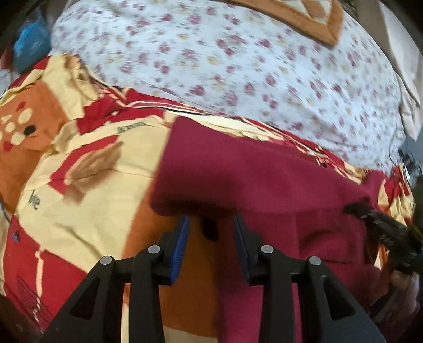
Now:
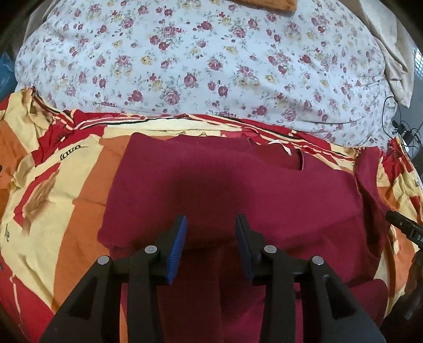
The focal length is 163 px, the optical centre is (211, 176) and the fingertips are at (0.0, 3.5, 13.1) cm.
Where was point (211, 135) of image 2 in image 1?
[261, 139]
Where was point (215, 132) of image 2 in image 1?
[264, 136]
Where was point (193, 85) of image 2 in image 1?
[250, 93]
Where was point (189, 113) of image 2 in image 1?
[243, 116]
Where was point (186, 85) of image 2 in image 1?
[245, 92]
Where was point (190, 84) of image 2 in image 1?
[248, 92]
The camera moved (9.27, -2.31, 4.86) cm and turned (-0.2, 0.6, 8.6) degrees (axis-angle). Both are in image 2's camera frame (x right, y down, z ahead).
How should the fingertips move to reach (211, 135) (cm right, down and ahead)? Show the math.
In image 1: (261, 139)
Lens distortion: too large to triangulate
Estimated depth ≈ 25.7 cm
Right of the camera = (x - centre x) * depth / focal length = (211 - 211) * 25.7 / 163 = 0.0 cm
Down from the camera = (y - centre y) * depth / focal length = (135 - 176) * 25.7 / 163 = -6.5 cm
From the fingertips = (right, down, depth) - fingertips = (0.0, -6.5, 25.7) - (0.0, 3.5, 13.1) = (0.0, -10.0, 12.6) cm
Would closing now pinch that exact spot? no
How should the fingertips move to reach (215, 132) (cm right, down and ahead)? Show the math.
In image 1: (264, 136)
Lens distortion: too large to triangulate
Estimated depth ≈ 29.0 cm
Right of the camera ≈ 0.7 cm
Down from the camera ≈ -8.2 cm
From the fingertips = (right, down, depth) - fingertips = (0.7, -8.2, 29.0) - (0.0, 3.5, 13.1) = (0.7, -11.7, 15.9) cm
Would closing now pinch that exact spot? no
